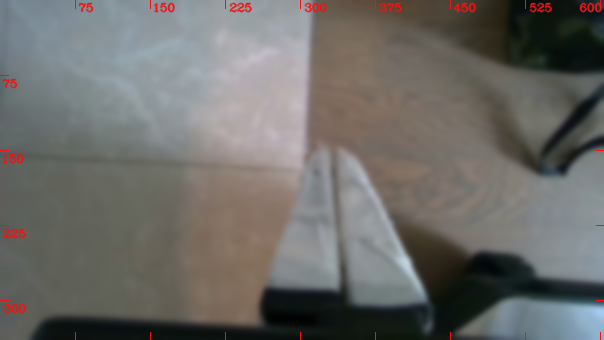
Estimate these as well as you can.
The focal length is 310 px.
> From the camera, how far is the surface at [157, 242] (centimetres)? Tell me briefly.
Around 58.9cm.
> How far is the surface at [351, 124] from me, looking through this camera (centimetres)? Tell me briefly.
59.1cm.
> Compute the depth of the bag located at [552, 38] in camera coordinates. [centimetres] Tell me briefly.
Close to 48.1cm.
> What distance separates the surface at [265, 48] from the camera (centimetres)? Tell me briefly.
I'd say 59.3cm.
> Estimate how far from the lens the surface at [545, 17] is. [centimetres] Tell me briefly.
It's roughly 49.3cm from the lens.
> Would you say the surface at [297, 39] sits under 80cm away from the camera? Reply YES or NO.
YES
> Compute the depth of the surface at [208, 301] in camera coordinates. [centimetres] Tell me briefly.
Depth: 58.4cm.
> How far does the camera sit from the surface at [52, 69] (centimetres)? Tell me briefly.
Maybe 59.8cm.
